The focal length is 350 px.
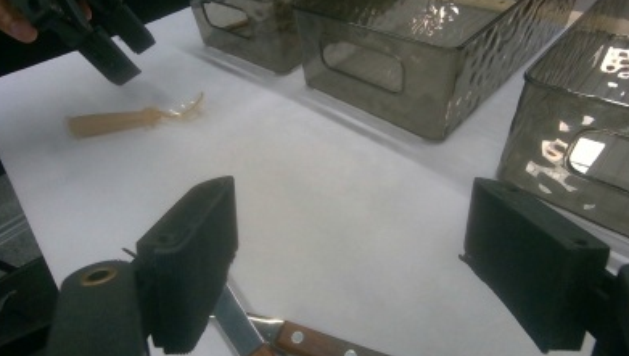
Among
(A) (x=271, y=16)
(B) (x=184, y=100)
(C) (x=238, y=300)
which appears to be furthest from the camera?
(B) (x=184, y=100)

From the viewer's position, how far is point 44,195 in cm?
27.7

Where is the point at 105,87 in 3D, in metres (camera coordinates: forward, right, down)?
(0.387, -0.231, -0.100)

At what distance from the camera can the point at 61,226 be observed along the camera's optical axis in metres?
0.252

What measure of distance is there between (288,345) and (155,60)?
0.383 m

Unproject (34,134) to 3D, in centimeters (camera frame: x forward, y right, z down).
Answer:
(33.9, -27.1, -4.2)

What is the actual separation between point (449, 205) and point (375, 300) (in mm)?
81

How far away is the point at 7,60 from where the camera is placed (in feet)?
2.944

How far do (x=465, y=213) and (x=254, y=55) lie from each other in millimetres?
269

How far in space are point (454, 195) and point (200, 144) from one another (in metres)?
0.206

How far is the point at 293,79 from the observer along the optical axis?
0.354 m

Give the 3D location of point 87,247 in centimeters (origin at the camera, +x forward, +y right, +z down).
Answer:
(23.6, -15.2, 4.6)

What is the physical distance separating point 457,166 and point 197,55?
0.329 metres

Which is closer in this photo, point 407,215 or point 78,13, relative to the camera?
point 407,215

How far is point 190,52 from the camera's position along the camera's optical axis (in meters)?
0.426

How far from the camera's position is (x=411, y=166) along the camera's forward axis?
0.829 feet

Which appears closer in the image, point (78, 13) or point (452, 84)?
point (452, 84)

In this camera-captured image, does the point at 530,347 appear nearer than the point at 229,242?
No

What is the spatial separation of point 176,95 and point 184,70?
5.3 centimetres

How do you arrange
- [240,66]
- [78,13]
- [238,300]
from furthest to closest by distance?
[240,66] → [78,13] → [238,300]

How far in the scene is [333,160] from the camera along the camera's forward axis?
267 millimetres

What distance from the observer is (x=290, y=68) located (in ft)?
1.193

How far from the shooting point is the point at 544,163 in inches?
7.85
